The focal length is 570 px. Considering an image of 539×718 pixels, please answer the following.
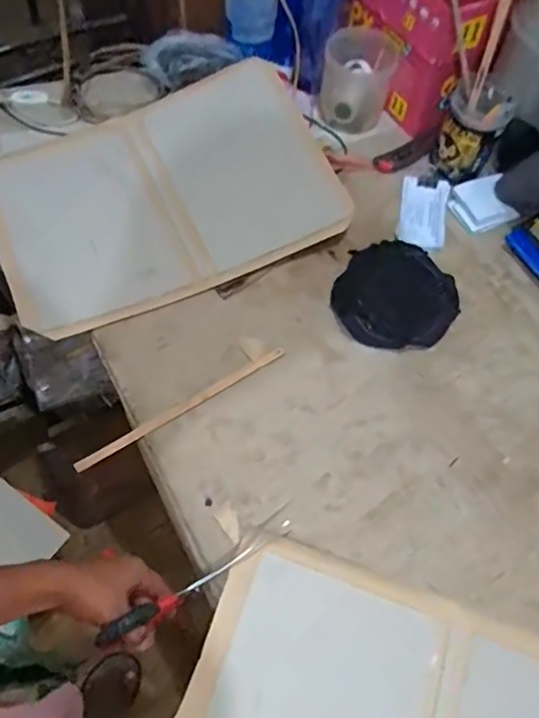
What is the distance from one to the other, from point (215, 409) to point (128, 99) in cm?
57.3

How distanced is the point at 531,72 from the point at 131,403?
2.278 feet

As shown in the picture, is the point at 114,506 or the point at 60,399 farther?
the point at 114,506

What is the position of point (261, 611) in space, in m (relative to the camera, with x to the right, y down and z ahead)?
(-0.011, 0.341, 0.771)

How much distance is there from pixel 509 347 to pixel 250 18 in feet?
2.079

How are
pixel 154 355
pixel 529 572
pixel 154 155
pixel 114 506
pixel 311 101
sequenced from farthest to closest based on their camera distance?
1. pixel 114 506
2. pixel 311 101
3. pixel 154 155
4. pixel 154 355
5. pixel 529 572

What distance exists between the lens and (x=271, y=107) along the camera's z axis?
2.841 ft

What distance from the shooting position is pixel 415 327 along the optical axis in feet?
2.568

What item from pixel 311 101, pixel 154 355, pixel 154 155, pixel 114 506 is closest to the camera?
pixel 154 355

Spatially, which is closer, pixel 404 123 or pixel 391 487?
pixel 391 487

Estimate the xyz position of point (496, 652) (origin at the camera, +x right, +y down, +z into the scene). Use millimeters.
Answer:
(244, 316, 614)

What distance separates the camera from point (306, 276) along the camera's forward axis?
2.630 ft

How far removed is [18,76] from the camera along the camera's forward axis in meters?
0.952

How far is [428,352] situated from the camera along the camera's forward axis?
77.5cm

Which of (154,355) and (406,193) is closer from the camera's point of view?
(154,355)

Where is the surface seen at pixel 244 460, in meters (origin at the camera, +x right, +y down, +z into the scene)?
(-0.031, 0.124, 0.695)

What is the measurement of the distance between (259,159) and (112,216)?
240 millimetres

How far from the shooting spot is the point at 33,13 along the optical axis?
2.911ft

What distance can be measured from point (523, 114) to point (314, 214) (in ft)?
1.062

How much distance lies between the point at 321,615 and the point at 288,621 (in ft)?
0.152

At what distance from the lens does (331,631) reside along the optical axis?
0.737 meters

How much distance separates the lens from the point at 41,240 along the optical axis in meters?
0.889

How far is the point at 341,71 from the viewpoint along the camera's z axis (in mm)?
910
